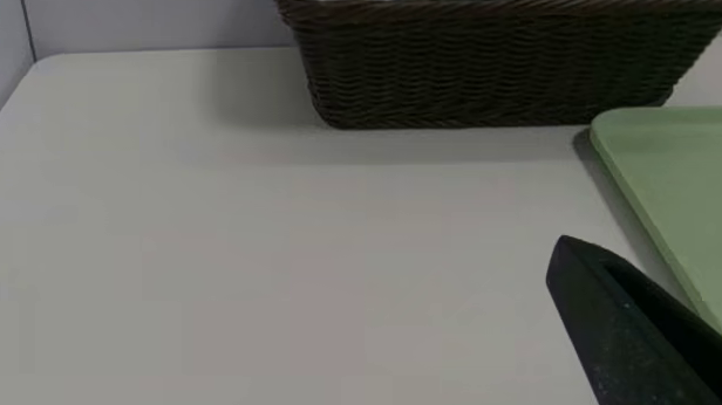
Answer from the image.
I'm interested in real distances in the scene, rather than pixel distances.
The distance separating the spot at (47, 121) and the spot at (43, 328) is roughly 246mm.
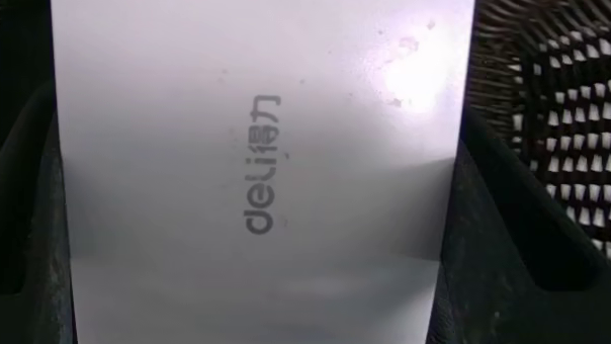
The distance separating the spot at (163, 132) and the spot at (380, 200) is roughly 39mm.
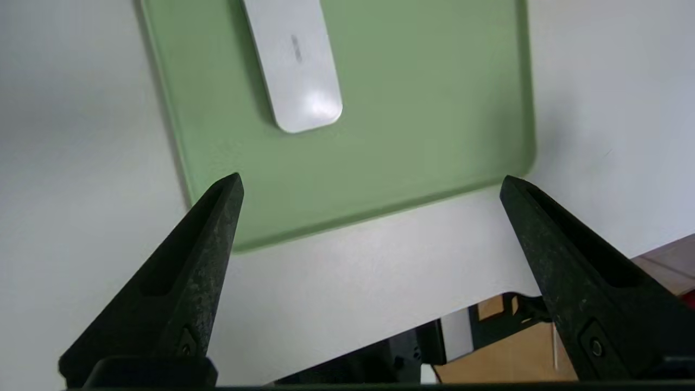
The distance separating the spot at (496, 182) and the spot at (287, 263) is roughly 256mm.
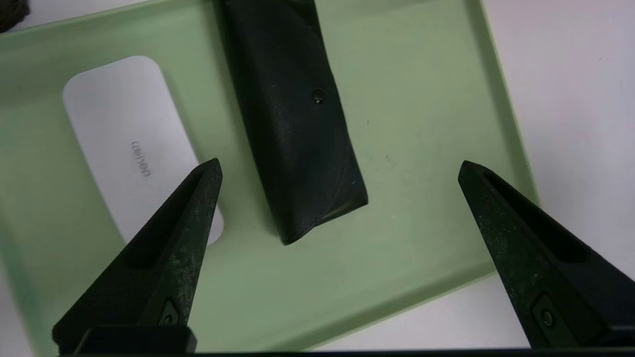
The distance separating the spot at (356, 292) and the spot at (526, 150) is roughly 188mm.
